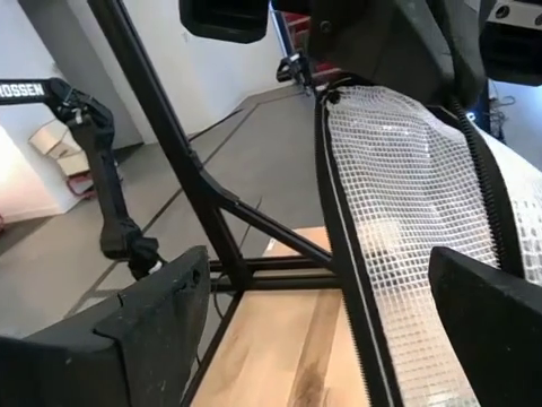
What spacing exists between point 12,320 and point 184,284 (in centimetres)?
309.5

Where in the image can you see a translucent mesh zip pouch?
(410, 192)

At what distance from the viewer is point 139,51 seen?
0.523m

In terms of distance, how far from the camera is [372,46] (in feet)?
0.457

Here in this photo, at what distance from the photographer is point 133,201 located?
12.260ft

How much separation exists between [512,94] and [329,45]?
3.754 meters

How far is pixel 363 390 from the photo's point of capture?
0.478 meters

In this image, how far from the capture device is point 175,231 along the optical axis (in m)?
2.890

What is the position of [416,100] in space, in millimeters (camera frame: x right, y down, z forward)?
(48, -34, 119)

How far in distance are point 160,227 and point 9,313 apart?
1151mm

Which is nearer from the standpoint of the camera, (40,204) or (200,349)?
(200,349)

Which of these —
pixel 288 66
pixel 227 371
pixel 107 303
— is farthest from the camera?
pixel 288 66

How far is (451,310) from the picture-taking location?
91 mm

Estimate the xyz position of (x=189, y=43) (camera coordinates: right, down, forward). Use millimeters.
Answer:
(-948, -1868, 4333)

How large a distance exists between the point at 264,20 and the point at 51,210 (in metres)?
4.348

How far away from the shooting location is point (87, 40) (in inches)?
167.65

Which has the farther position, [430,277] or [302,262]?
[302,262]

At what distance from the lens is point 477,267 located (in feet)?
0.277
